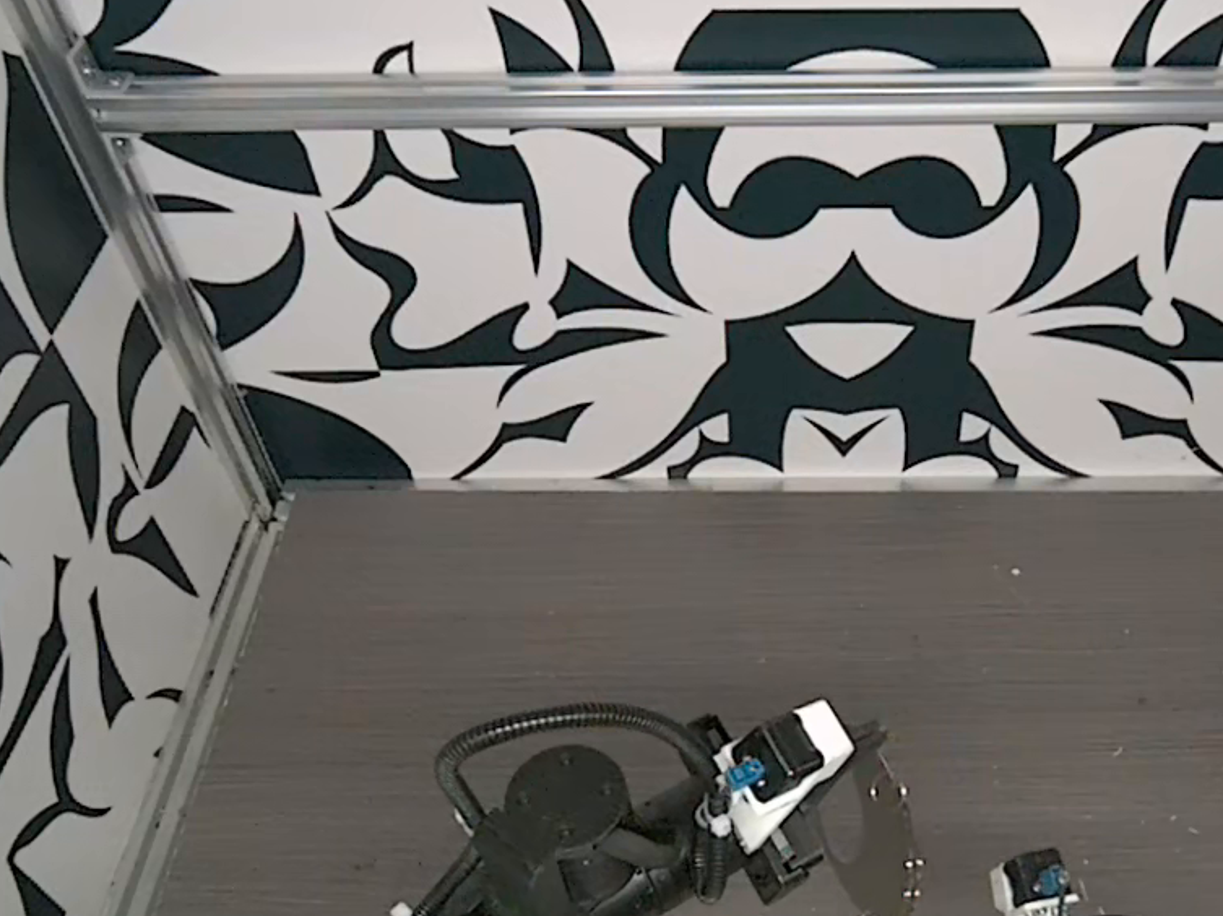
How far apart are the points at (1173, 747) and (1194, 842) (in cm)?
9.3
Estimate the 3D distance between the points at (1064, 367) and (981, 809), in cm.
44.7
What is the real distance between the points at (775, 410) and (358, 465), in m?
0.429
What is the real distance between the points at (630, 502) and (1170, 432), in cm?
55.4
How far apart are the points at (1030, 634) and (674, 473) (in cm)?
40.6
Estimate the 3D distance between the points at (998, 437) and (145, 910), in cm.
87.6
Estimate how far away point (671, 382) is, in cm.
118.7
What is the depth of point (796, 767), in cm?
56.9
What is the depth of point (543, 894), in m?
0.559
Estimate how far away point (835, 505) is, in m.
1.261
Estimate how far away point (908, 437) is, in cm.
125.4
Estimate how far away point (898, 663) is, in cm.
111.7
